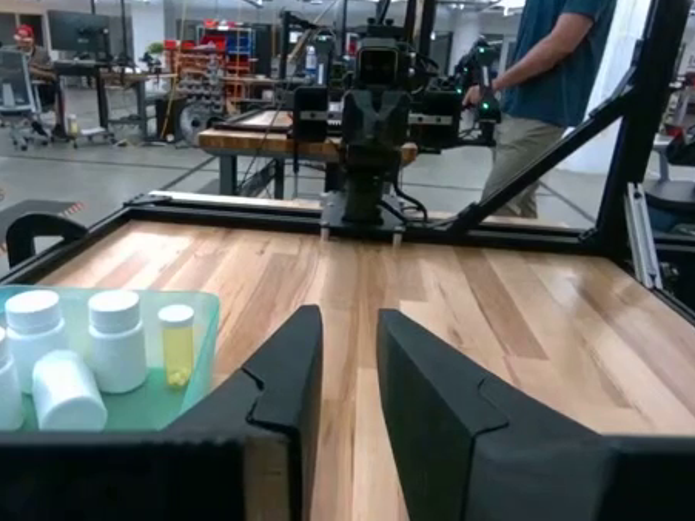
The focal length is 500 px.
[INFO] TCP lateral offset to the white cap at x=33, y=312 (cm; count left as positive): 21
[INFO] left or right from the jaws to the pill bottle at x=117, y=358: left
[INFO] wrist-cam vertical offset from the gripper axis to the pill bottle at x=117, y=358 (cm; count up as positive): -15
